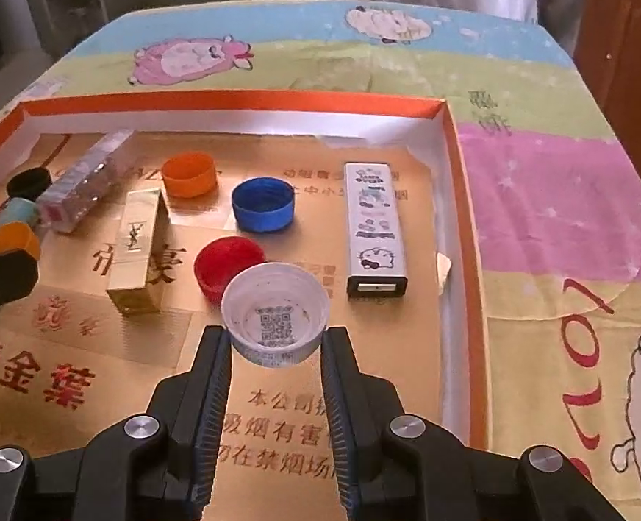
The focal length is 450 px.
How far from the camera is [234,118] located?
264 millimetres

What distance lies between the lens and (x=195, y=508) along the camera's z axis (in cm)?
6.9

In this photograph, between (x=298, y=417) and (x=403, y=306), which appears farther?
(x=403, y=306)

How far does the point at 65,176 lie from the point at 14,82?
2358mm

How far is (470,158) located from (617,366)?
15.0cm

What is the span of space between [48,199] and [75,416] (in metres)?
0.114

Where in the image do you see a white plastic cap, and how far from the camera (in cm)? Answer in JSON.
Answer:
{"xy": [275, 315], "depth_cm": 13.0}

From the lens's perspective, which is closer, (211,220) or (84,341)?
(84,341)

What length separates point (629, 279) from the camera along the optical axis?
0.651ft

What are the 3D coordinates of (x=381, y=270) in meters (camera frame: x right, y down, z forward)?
(0.025, 0.004, 0.184)

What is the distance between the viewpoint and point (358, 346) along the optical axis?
6.96 inches

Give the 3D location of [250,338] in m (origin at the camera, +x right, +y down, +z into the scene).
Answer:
(-0.019, 0.022, 0.126)

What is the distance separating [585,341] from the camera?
0.178 meters

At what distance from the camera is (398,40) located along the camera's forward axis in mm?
381

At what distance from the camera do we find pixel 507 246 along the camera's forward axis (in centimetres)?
21.5

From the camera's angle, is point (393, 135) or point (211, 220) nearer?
point (211, 220)

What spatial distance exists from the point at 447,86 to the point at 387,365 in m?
0.242

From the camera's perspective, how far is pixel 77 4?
153.6cm
